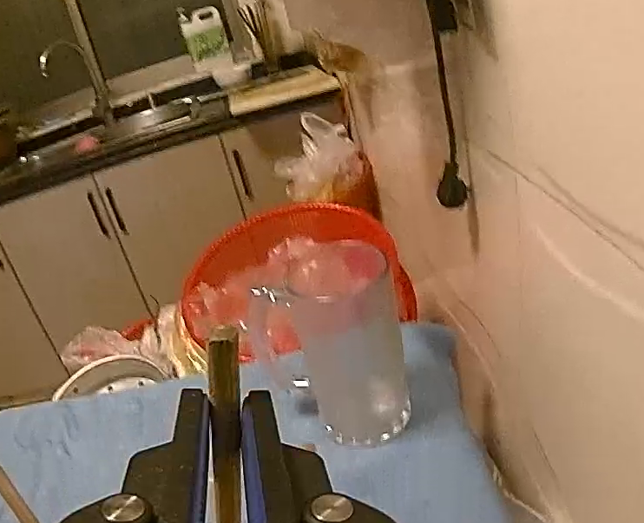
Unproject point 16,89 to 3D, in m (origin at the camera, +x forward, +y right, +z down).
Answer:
(1.754, -1.159, -0.685)

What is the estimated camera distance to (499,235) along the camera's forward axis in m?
0.55

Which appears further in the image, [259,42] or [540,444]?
[259,42]

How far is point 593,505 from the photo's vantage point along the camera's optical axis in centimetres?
40.0

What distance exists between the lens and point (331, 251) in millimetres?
407

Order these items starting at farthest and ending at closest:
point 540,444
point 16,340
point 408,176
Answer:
point 16,340 > point 408,176 > point 540,444

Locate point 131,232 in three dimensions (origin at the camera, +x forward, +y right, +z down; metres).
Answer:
(1.434, -0.532, -0.081)

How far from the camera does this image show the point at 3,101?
1764mm

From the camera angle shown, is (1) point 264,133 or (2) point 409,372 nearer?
(2) point 409,372

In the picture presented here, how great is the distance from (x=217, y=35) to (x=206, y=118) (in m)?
0.57

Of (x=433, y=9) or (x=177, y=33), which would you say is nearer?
(x=433, y=9)

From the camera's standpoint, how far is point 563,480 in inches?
18.29

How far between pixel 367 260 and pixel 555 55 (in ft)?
0.67

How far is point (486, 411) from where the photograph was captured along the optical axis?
72.1 centimetres

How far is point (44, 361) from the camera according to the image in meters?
1.60

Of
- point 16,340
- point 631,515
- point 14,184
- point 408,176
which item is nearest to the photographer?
point 631,515

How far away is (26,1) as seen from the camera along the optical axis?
161.2 cm

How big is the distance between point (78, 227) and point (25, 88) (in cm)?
81.7

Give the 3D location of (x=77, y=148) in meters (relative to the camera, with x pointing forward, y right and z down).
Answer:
(1.449, -0.718, -0.343)

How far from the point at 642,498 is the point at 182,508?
38.2cm

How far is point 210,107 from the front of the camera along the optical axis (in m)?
1.43

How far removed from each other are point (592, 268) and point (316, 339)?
21.6cm

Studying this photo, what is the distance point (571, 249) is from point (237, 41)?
166.1 centimetres
